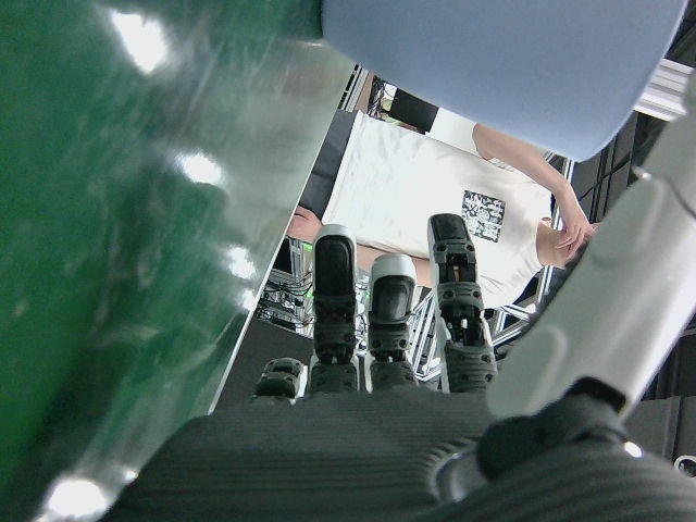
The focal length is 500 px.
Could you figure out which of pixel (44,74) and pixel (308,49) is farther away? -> pixel (308,49)
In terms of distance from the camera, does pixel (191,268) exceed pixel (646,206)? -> yes
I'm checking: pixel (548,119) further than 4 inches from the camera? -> yes
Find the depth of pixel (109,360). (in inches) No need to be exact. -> approx. 4 inches
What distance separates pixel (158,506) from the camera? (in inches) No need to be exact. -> approx. 3 inches
